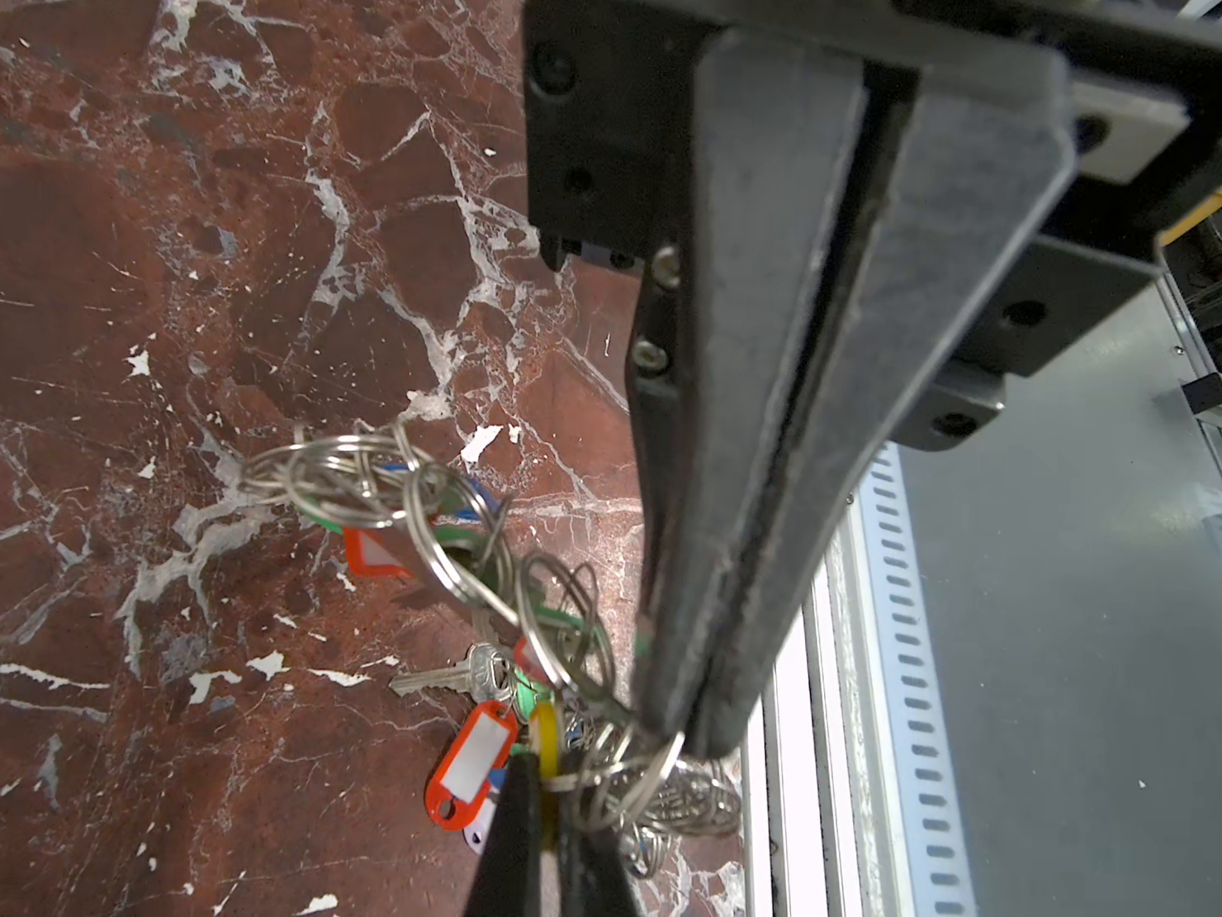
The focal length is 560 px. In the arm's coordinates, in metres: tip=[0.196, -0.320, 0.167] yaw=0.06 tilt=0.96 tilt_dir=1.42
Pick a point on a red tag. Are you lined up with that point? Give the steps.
Red tag: at (454, 792)
Spot straight below the gripper: (444, 778)
Error right in the picture ≈ 0.005 m
Error up in the picture ≈ -0.005 m
Picture right, in the arm's axes = (cos(yaw), sin(yaw)) = (cos(0.06), sin(0.06)) = (0.998, 0.060)
Picture up, in the arm's axes = (-sin(yaw), cos(yaw)) = (-0.060, 0.998)
Move = error right × picture right + error up × picture up = 0.005 × (0.998, 0.060) + (-0.005) × (-0.060, 0.998) = (0.005, -0.005) m
Target = tip + move = (0.196, -0.320) + (0.005, -0.005) = (0.201, -0.325) m
Distance to move = √(0.005² + (-0.005)²) = 0.007 m
Lined up (within 0.02 m)? 0.007 < 0.02, so yes
